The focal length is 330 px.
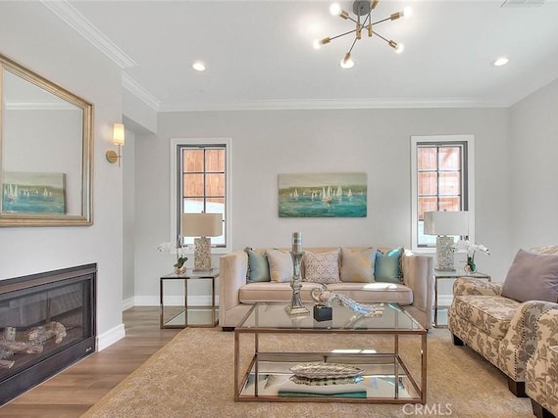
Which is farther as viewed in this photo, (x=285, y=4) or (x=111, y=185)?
(x=111, y=185)

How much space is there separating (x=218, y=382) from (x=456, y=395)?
61.6 inches

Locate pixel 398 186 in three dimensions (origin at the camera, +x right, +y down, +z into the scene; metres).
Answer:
(1.62, -0.30, 4.45)

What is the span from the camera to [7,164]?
2.05m

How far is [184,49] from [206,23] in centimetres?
49

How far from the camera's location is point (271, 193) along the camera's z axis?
449 cm

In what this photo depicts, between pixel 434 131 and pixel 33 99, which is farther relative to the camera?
pixel 434 131

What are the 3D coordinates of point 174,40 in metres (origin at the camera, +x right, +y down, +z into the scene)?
(-0.93, -1.49, 2.88)

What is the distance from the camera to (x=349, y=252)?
12.9 ft

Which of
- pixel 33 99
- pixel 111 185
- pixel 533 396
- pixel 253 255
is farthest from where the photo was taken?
pixel 253 255

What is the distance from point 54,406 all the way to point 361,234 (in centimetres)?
361

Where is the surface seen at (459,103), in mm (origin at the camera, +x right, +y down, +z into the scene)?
(2412, -1415, 4408)

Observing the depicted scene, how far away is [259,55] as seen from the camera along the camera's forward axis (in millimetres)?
3154

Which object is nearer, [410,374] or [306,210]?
[410,374]

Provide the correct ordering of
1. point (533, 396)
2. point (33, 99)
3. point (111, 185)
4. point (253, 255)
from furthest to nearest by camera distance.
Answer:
point (253, 255) > point (111, 185) > point (33, 99) > point (533, 396)

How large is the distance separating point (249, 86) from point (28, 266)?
289 cm

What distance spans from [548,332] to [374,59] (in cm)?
266

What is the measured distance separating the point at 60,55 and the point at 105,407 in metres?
2.55

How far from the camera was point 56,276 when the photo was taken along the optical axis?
2.46 metres

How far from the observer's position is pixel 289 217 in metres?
4.44

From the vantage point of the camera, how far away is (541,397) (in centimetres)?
180

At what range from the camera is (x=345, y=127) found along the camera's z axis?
449 cm

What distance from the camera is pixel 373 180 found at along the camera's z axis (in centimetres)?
446
